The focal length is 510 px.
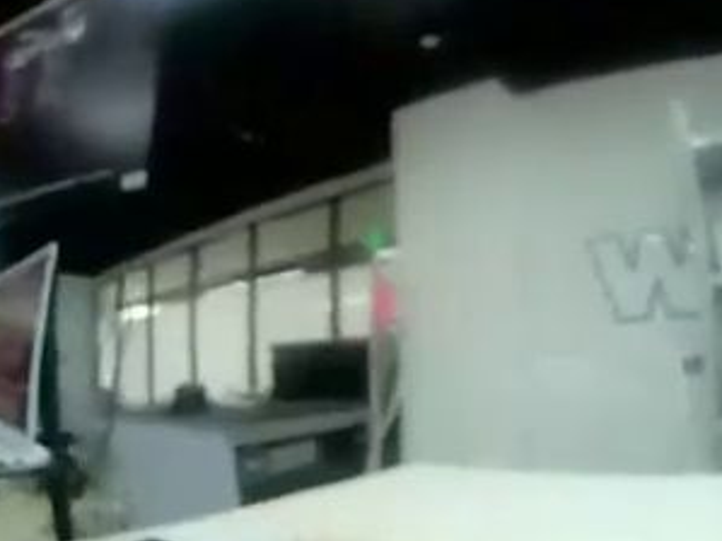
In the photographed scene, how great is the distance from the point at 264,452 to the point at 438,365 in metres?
1.064

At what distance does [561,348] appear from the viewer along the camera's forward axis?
8.200 ft

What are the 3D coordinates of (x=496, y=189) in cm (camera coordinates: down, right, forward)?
(-45.8, 74.0, 275.9)

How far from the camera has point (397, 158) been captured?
3.131 metres

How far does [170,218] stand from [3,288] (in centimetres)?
446.2

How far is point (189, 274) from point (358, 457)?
2930 mm

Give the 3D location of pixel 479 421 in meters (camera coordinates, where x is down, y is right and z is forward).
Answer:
(0.787, 0.621, 2.564)

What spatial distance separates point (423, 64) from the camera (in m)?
2.793

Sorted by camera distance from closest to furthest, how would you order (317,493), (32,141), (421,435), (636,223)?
(32,141), (317,493), (636,223), (421,435)

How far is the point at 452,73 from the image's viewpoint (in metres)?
2.857

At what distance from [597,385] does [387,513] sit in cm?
66.3

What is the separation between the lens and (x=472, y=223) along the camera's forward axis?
9.184 ft

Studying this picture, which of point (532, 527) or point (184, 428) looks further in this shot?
point (184, 428)

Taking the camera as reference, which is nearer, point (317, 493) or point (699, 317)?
point (317, 493)

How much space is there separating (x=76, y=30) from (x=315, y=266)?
370.2 centimetres

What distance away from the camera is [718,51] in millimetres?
2190

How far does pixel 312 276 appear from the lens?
4.261 meters

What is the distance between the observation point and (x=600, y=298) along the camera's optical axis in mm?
2443

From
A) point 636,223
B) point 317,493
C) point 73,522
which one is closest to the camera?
point 73,522

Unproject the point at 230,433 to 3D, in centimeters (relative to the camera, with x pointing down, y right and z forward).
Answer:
(69.8, -57.6, 211.0)

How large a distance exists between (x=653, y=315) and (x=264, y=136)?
9.260 feet

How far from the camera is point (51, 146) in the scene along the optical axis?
54.5cm

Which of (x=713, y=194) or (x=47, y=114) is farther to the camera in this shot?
(x=713, y=194)
